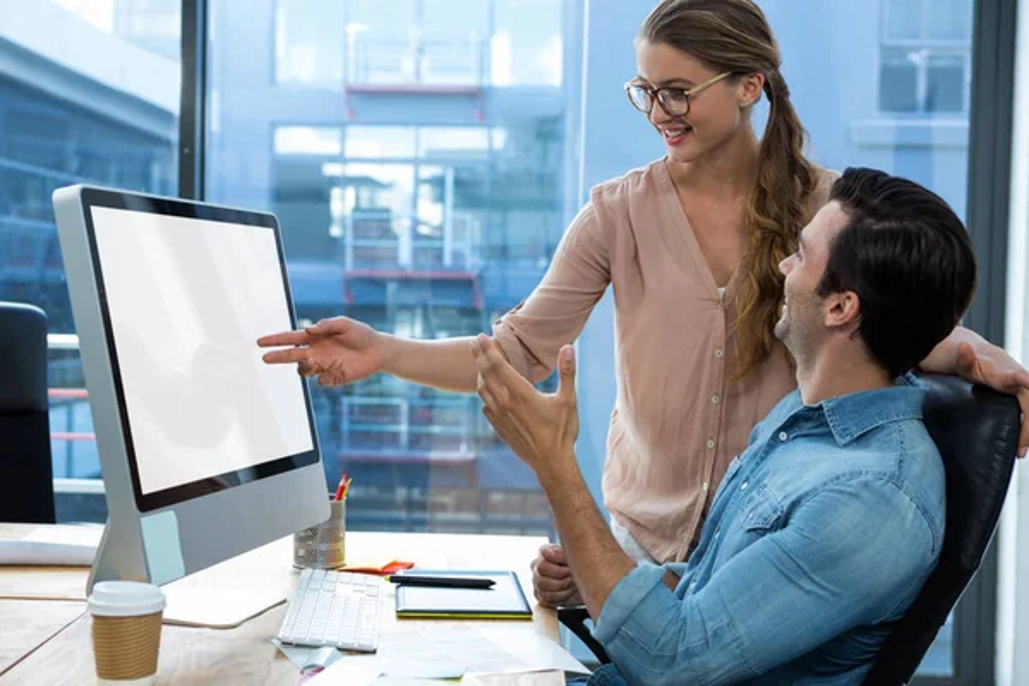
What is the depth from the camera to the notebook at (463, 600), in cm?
152.1
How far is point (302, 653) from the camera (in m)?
1.292
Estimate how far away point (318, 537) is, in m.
1.733
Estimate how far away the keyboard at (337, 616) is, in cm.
143.4
